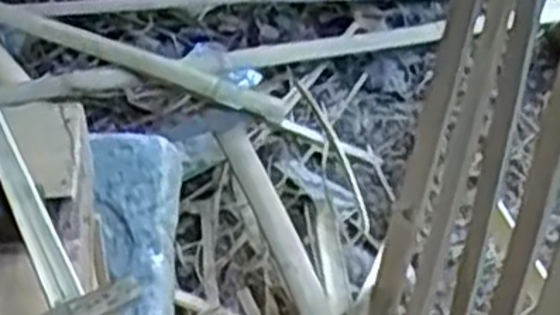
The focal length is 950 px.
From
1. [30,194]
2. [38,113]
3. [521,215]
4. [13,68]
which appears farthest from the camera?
[13,68]

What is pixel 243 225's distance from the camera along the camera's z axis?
1076mm

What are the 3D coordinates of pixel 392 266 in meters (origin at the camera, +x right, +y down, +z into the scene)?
(0.108, 0.104, 0.909)

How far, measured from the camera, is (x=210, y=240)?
1060 millimetres

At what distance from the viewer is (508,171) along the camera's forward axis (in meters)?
0.788

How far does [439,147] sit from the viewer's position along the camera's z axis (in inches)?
33.52

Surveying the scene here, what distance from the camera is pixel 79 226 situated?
0.619m

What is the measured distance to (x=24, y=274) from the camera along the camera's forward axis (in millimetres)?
585

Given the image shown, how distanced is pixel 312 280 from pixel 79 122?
35.3cm

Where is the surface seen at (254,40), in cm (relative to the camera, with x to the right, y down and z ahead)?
(-3.5, -16.2, 131.3)

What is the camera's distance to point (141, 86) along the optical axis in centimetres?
118.9

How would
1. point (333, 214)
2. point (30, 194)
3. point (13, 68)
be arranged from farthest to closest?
point (13, 68) > point (333, 214) > point (30, 194)

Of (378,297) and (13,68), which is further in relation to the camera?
(13,68)

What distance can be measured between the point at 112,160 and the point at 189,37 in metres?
0.417

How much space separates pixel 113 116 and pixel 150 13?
0.517 ft

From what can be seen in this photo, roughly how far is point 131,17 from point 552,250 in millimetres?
733

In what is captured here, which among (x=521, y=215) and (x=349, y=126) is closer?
(x=521, y=215)

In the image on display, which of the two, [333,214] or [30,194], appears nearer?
[30,194]

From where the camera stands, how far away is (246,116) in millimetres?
1100

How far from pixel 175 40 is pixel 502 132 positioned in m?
0.617

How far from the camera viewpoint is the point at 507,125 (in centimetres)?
78.2

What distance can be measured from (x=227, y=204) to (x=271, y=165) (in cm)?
6.9

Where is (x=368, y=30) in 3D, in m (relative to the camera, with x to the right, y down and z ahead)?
(0.122, -0.174, 1.305)
